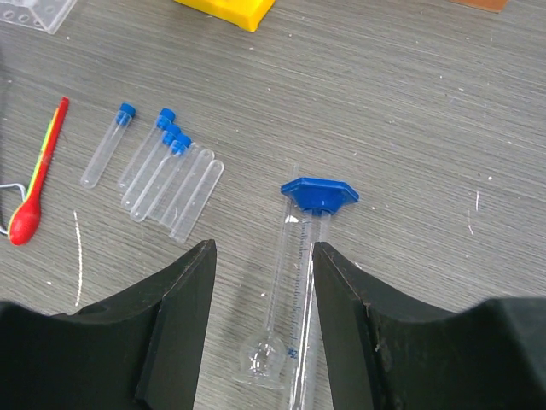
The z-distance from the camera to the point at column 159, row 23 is 35.3 cm.
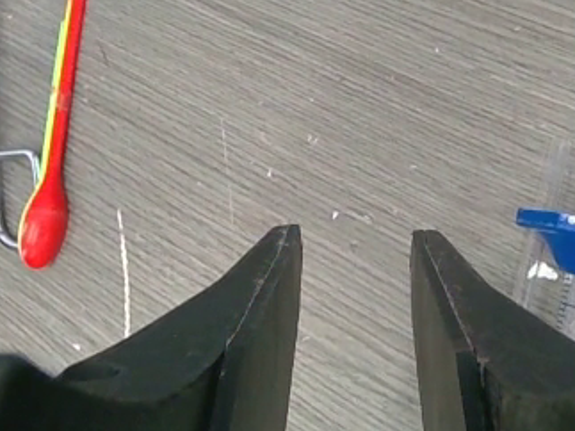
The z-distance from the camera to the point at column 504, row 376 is 7.0 cm.
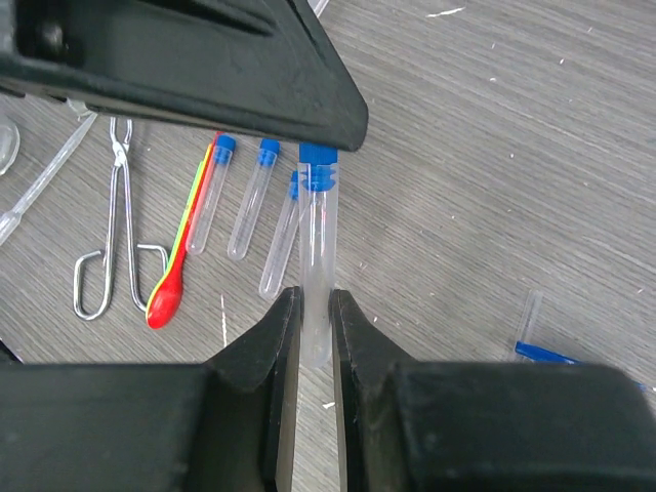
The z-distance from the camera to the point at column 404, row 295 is 24.3 cm.
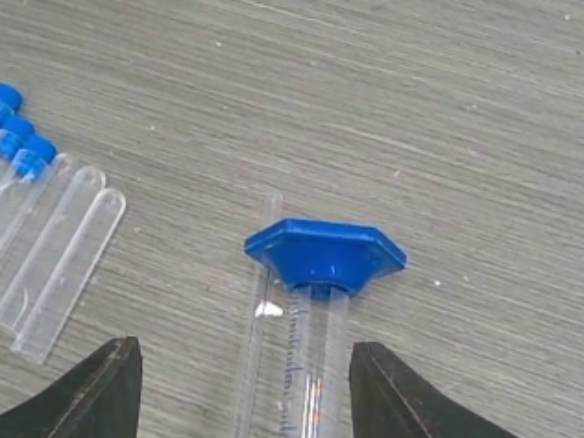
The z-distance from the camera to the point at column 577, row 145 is 32.1 cm.
